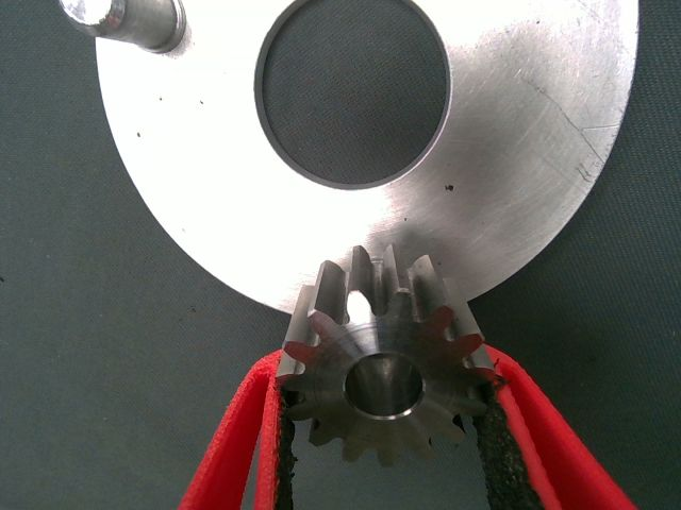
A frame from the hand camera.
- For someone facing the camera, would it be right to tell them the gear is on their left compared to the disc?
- No
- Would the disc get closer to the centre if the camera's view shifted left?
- No
